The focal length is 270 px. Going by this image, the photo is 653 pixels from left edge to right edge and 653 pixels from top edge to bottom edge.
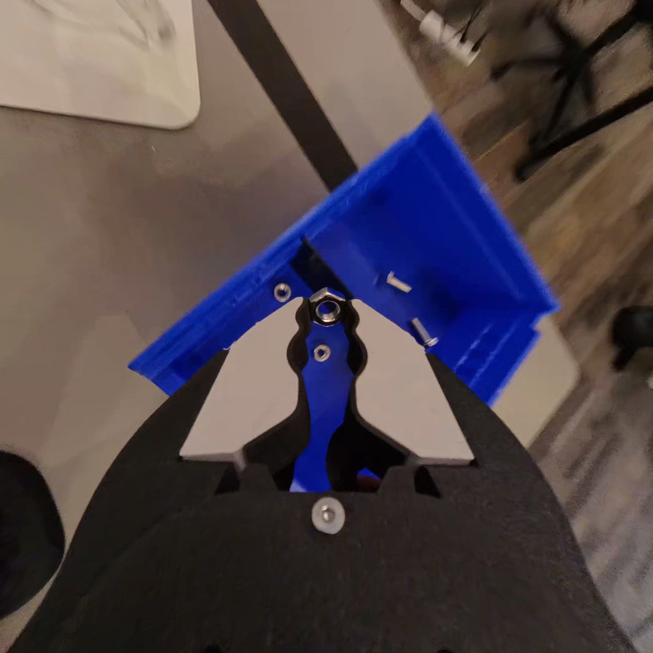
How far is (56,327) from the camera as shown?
0.723 feet

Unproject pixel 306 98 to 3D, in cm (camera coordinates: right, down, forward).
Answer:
(-2.1, -23.9, 28.7)

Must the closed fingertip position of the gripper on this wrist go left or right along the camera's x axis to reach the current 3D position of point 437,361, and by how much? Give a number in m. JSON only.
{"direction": "right", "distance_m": 0.035}

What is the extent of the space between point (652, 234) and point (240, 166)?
2621 mm

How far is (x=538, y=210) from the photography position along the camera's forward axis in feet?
4.623

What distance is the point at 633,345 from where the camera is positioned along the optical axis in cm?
155.3

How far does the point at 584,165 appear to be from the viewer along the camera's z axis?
152.5 cm

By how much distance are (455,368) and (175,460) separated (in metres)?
0.276

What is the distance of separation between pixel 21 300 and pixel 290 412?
272 mm

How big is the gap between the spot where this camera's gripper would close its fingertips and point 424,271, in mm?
229

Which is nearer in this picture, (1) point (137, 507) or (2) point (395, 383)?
(1) point (137, 507)

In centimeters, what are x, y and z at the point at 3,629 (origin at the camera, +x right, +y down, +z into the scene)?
(-24.6, 23.1, 20.9)

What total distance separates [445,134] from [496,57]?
5.716 feet

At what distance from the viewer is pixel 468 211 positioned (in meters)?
0.254

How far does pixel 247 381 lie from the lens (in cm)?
8.0

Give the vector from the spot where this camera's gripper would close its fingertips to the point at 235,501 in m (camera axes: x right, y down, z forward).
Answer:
(-0.018, 0.043, -0.092)

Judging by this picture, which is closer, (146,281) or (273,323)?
(273,323)

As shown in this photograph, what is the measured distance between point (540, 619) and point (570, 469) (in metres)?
2.075

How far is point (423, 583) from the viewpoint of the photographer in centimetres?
4.2

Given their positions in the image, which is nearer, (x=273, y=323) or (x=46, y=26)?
(x=273, y=323)

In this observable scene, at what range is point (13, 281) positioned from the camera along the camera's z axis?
0.695ft

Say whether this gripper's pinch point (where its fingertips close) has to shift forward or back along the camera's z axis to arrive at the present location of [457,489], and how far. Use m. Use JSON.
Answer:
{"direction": "back", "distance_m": 0.086}

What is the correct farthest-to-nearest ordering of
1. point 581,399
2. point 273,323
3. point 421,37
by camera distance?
point 581,399, point 421,37, point 273,323

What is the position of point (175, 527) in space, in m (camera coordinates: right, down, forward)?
(-0.026, 0.035, 0.047)

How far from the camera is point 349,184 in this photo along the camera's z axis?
0.629ft

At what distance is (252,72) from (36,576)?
46.3 cm

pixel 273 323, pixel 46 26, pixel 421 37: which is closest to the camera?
pixel 273 323
